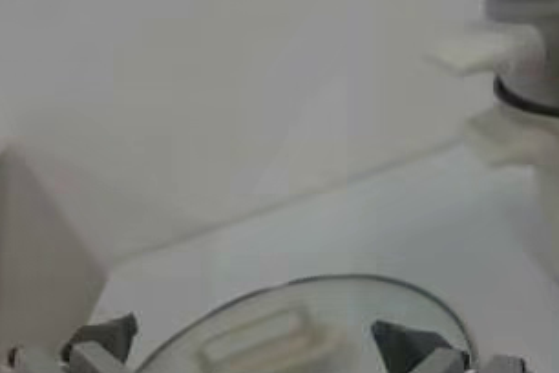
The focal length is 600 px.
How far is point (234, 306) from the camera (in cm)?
55.8
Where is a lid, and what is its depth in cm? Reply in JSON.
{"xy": [289, 333], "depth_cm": 41.0}
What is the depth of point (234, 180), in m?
0.739
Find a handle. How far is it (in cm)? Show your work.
Position in the image: (492, 46)
Endpoints: (435, 49), (545, 49)
Size in the image = 545 - 435 = 110 px
Physical size ≈ 6.1 cm
Depth = focal length * physical size / size in the image = 600 * 6.1 / 110 = 33.3 cm
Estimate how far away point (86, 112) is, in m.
0.716
